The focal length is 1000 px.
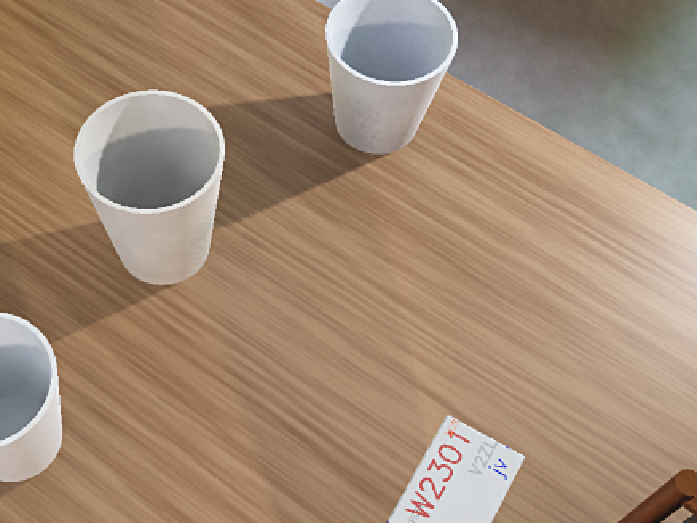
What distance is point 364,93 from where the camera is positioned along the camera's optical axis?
2.190 ft

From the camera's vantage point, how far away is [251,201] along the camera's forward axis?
708 mm

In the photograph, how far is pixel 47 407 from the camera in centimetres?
52.3

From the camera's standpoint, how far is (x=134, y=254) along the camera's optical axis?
2.055 feet

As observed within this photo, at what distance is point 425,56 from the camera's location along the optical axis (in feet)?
2.37

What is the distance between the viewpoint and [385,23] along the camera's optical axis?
0.72 m

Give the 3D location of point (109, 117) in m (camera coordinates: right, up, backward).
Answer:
(-0.147, 0.088, -0.610)

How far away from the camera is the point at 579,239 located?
71.4 centimetres

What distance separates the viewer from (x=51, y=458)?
594mm

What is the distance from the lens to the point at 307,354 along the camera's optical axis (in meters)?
0.65
